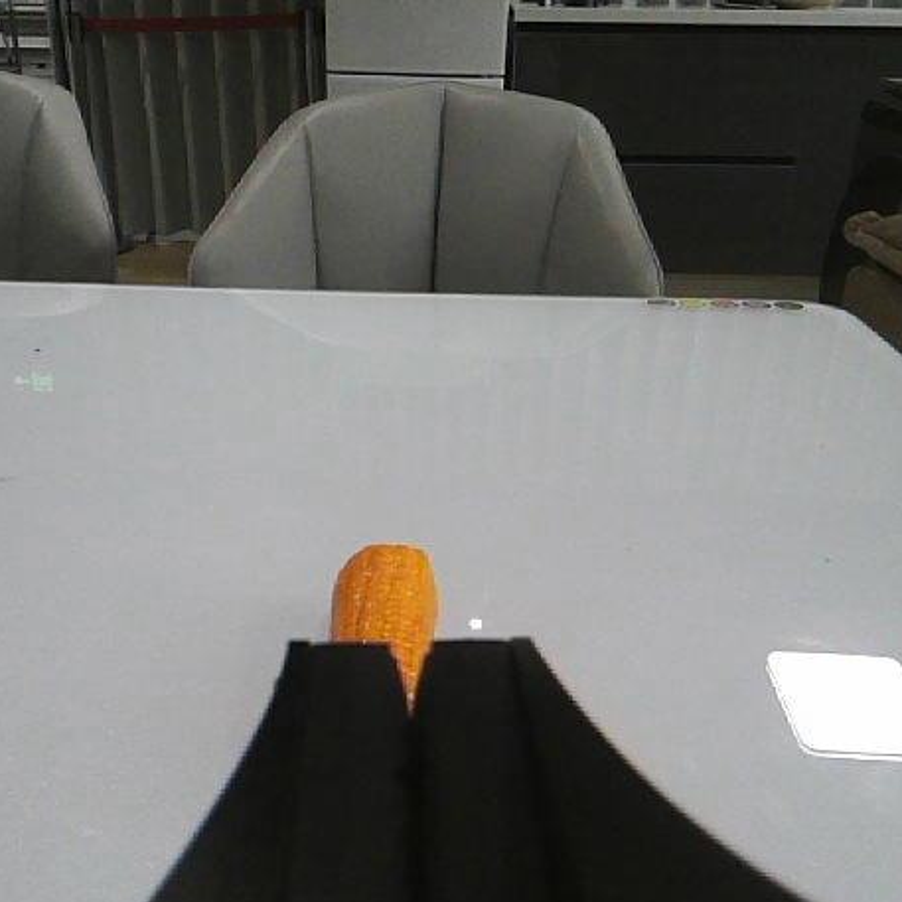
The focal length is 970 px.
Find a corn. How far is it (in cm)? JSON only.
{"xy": [387, 591], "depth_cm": 38.0}
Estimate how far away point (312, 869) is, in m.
0.081
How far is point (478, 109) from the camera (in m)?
1.034
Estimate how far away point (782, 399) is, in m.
0.683
